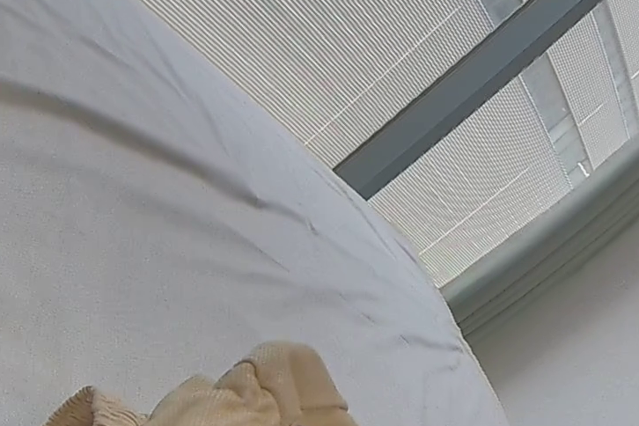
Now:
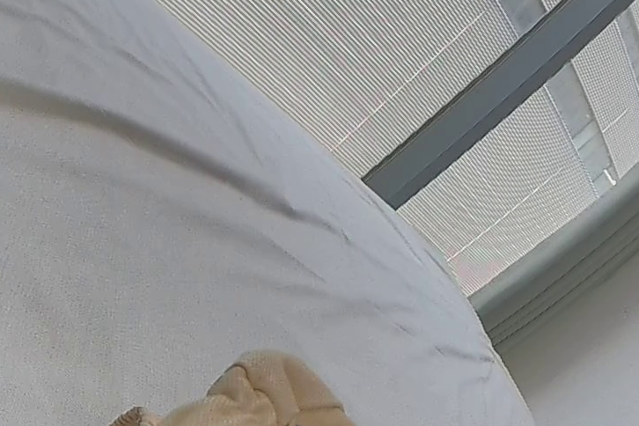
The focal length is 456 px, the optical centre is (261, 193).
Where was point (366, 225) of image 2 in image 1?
[335, 215]
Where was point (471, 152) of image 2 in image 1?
[442, 144]
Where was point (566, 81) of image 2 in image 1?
[541, 74]
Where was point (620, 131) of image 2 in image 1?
[595, 125]
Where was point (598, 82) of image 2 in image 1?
[575, 75]
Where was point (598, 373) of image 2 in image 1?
[568, 363]
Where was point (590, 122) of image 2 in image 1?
[565, 116]
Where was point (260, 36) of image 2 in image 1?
[233, 25]
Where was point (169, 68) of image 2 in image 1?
[136, 57]
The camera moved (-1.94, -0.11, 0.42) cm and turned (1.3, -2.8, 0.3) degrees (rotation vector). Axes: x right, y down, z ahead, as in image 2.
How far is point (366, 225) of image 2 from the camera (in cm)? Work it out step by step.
Same point in image 1: (335, 215)
Lens distortion: small
With the camera's turn undone = (335, 215) rotated by (-1.3, 2.8, -0.3) degrees = (358, 225)
Disparity in x = 358 - 366 = -8 px, too small to triangulate
Estimated depth ~ 101.1 cm
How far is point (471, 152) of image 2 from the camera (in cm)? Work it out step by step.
Same point in image 1: (442, 144)
Lens distortion: too large to triangulate
Estimated depth ~ 144.3 cm
